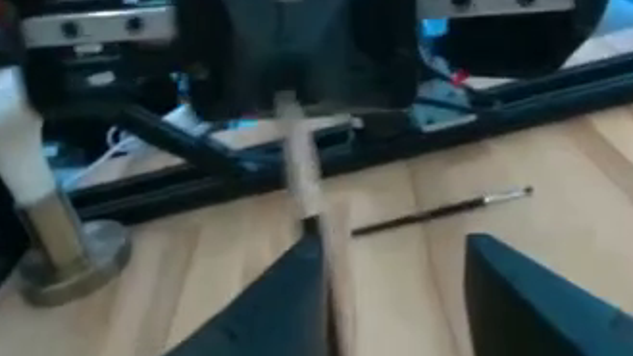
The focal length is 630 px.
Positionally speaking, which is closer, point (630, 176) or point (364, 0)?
point (364, 0)

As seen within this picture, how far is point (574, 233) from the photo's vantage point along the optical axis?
1.340 ft

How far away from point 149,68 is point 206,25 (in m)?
0.035

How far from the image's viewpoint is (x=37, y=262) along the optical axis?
55.0 centimetres

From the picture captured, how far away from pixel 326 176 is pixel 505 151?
0.161 m

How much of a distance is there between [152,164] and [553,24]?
542 mm

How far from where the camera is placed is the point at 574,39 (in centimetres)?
20.0

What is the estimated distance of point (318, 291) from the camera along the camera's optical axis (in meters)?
0.088

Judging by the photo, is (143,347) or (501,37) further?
(143,347)

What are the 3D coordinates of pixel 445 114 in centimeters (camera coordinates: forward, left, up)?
(56.7, -11.8, 5.8)

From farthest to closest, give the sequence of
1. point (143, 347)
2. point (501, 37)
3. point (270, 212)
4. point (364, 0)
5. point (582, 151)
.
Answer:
point (270, 212) → point (582, 151) → point (143, 347) → point (501, 37) → point (364, 0)

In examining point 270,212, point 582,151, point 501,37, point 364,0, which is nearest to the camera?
point 364,0

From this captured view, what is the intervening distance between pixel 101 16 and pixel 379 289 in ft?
0.908

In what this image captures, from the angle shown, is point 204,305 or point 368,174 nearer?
point 204,305

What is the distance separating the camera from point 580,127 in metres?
0.528

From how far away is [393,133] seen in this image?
57.4 cm

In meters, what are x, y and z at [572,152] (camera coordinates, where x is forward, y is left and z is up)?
(0.497, -0.208, 0.020)

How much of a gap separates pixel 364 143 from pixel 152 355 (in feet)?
0.860

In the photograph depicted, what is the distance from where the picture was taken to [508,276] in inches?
3.39

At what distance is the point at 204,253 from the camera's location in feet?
1.713

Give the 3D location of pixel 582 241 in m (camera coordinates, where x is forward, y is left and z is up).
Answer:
(0.398, -0.172, -0.041)

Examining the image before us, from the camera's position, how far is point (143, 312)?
0.469m

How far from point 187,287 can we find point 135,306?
4.1cm
